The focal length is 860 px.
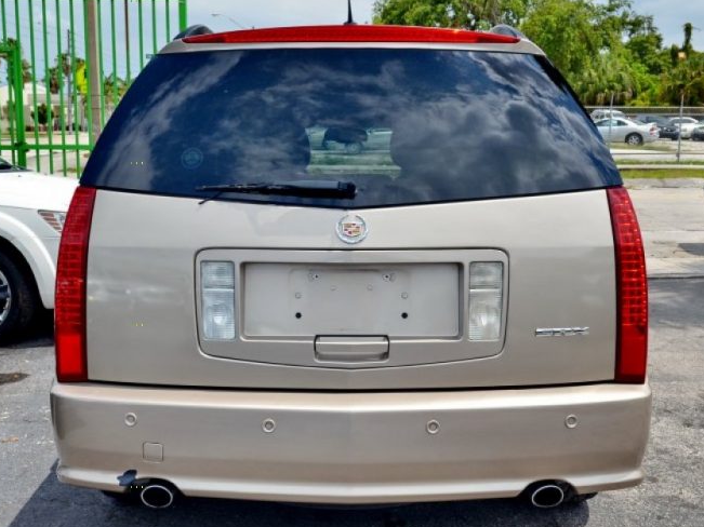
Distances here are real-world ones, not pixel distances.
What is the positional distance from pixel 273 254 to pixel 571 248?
926mm

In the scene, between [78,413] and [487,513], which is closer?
[78,413]

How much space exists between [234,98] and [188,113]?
0.15 metres

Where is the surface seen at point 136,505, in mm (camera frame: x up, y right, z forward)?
(-1001, -887, 3540)

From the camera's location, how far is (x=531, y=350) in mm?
2681

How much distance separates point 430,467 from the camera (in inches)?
104

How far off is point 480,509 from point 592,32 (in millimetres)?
31868

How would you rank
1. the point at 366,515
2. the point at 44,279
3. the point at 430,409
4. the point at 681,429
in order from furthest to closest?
the point at 44,279
the point at 681,429
the point at 366,515
the point at 430,409

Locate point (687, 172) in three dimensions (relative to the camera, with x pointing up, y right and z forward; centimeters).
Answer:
(245, 900, 2321)

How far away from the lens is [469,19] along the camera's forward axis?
33.4 m

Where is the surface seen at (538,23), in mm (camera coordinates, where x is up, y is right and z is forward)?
(8790, 6794, 31591)

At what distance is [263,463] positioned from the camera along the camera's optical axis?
8.64 ft

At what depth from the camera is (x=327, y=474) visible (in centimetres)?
263

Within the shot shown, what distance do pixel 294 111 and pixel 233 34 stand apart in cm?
37

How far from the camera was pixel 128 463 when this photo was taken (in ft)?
8.85

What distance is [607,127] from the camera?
127 ft

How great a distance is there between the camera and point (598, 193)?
9.02 feet

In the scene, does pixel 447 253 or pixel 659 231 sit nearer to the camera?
pixel 447 253

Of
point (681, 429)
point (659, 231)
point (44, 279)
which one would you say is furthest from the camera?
point (659, 231)

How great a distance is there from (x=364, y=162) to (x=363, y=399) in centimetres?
74

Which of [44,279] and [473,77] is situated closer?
[473,77]

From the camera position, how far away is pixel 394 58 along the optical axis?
9.18ft

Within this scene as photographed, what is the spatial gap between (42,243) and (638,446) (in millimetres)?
4541
